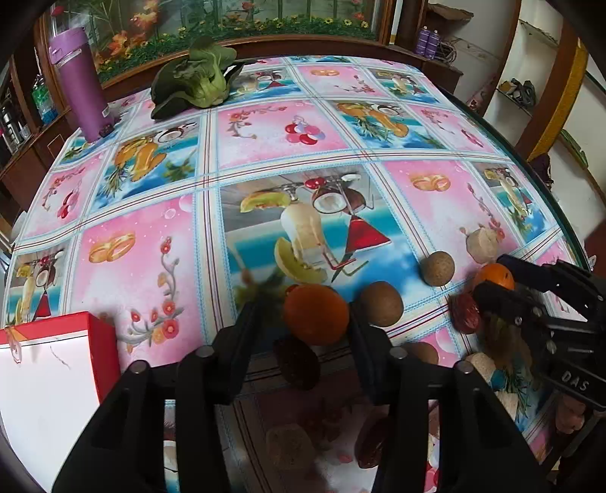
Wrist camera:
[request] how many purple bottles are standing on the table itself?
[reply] there's one purple bottle on the table.
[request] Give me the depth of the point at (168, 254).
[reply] 142 millimetres, roughly.
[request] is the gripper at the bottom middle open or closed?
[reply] it's open
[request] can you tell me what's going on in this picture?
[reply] black gripper fingers reach over a table with a colorful patterned tablecloth, with round orange fruits, brown nut-like items, a leafy green vegetable and a purple bottle on it.
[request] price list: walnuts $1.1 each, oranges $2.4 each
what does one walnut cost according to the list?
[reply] $1.1 each
